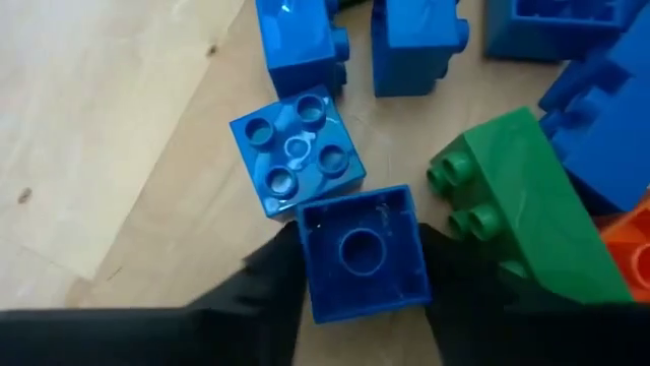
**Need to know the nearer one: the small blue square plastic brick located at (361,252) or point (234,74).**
The small blue square plastic brick located at (361,252).

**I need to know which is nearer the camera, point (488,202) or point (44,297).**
Point (488,202).

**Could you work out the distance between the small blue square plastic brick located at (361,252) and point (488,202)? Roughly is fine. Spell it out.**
Thirty-six millimetres.

